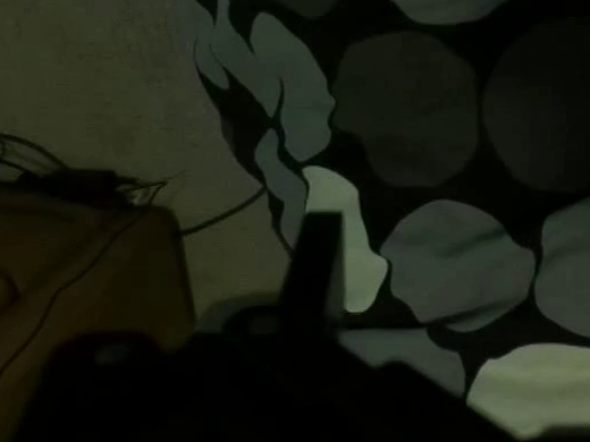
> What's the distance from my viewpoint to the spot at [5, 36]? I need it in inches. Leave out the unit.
59.4
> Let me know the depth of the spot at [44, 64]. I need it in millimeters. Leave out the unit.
1505
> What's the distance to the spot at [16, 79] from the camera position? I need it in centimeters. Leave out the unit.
154.5
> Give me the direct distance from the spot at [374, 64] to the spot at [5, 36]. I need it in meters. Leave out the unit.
1.273
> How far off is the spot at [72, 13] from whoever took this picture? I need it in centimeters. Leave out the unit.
143.1
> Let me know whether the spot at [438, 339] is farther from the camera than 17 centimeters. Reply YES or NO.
YES
